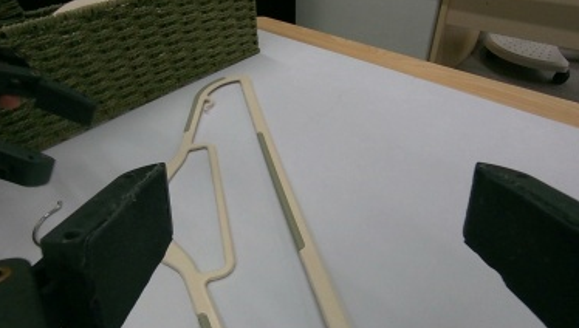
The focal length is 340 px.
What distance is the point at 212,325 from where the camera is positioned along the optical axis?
20.4 centimetres

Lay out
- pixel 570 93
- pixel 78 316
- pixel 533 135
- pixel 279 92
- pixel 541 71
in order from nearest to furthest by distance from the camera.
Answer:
1. pixel 78 316
2. pixel 533 135
3. pixel 279 92
4. pixel 570 93
5. pixel 541 71

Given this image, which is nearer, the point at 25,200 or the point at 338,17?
the point at 25,200

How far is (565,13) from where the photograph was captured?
108.2cm

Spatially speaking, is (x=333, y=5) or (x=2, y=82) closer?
(x=2, y=82)

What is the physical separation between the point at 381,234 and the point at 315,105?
0.18 meters

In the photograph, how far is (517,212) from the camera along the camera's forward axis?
7.9 cm

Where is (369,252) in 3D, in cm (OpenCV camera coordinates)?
(5.6, 6.3, 23.9)

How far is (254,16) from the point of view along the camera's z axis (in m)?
0.47

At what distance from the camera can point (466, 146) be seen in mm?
321

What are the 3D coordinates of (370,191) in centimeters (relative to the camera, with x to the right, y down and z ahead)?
(6.8, 2.3, 28.4)

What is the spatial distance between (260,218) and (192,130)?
0.14 m

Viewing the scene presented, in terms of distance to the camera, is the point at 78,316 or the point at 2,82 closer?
the point at 78,316

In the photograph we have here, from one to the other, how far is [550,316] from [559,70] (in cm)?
187.9

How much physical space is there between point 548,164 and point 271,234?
9.90 inches

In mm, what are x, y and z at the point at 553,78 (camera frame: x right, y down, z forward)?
(1235, -402, 1561)

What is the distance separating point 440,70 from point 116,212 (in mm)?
497

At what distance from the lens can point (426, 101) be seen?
0.38m

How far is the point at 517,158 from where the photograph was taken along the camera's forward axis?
304 mm

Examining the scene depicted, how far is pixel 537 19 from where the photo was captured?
44.87 inches

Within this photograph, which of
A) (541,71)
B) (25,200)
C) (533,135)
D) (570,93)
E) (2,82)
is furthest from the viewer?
(541,71)

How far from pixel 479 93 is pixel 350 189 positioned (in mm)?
259

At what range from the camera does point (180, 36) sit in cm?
40.2
